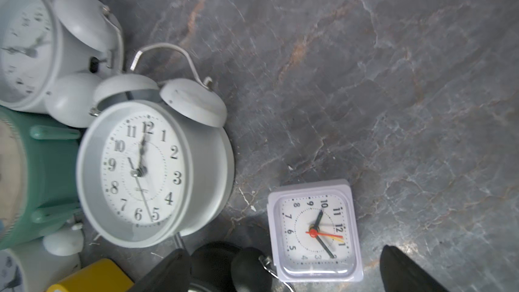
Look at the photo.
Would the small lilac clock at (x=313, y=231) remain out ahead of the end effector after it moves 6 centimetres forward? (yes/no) No.
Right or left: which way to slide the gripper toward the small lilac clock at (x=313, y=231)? right
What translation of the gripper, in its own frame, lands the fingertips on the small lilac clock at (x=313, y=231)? Right by 1.9 centimetres; down by 2.7 centimetres; forward by 3.8 centimetres.
